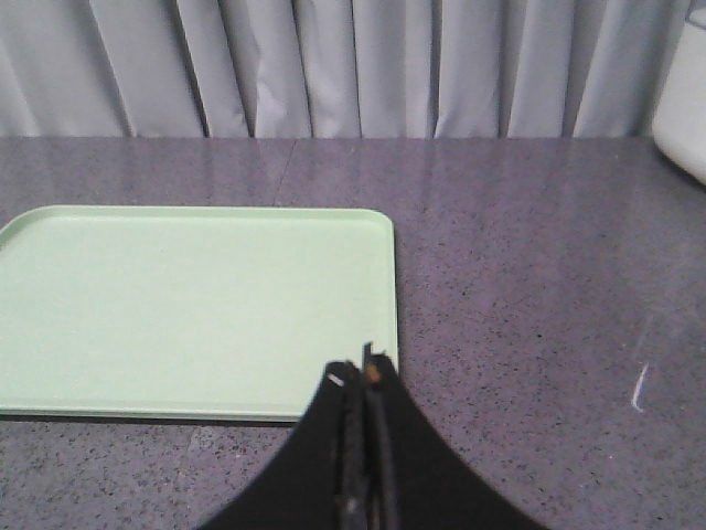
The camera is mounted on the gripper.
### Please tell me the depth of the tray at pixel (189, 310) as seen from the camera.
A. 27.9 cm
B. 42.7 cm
B.

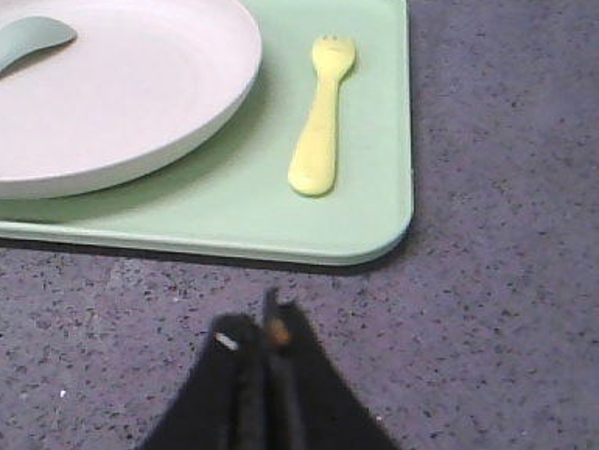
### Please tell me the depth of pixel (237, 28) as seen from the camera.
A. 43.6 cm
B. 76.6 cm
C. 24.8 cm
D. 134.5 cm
A.

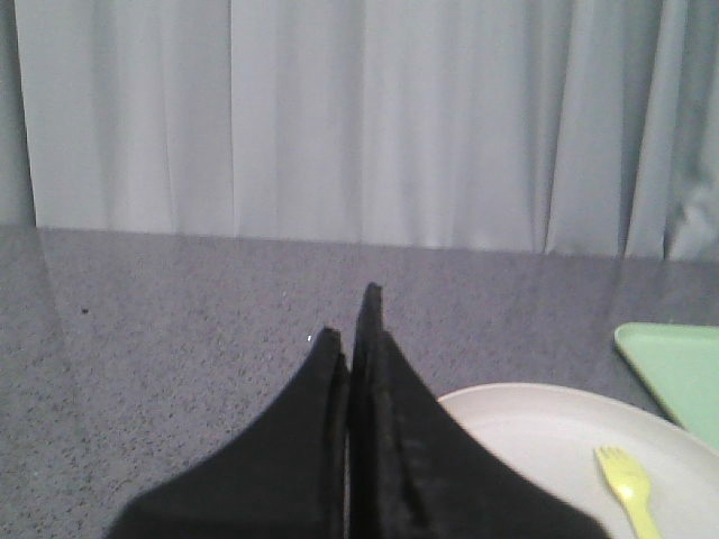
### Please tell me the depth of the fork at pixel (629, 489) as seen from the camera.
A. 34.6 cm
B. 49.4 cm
A.

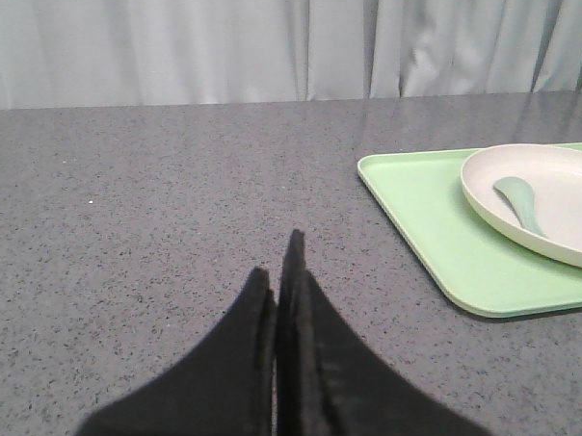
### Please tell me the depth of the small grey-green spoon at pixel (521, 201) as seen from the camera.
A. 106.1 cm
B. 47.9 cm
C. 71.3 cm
B.

